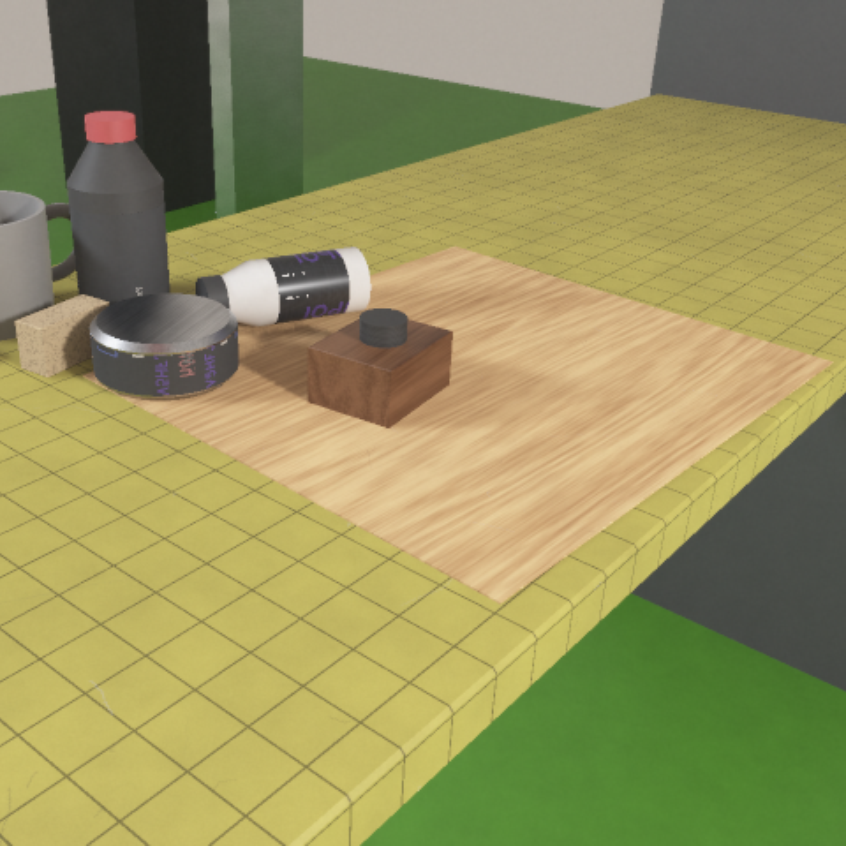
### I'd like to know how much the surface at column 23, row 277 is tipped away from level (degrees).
88

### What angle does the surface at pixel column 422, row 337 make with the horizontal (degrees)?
1

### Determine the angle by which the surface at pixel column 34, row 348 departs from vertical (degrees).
0

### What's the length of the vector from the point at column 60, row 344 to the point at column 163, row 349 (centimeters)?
8

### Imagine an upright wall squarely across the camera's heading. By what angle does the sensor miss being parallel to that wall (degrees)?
28

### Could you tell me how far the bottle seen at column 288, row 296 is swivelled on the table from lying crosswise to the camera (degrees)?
28

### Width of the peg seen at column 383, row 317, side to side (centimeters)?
3

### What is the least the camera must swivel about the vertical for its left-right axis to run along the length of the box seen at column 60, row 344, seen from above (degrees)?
60

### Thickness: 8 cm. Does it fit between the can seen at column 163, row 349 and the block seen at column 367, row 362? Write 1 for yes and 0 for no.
0

